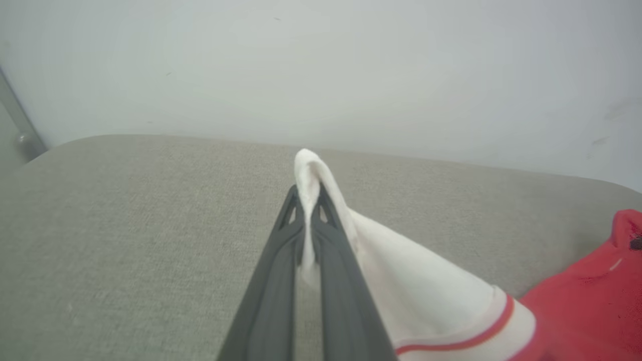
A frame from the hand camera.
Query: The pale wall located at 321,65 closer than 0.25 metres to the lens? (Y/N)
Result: N
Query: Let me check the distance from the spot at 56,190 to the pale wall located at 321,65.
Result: Best guess: 0.438 metres.
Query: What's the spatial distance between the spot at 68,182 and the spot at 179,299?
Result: About 0.223 metres apart.
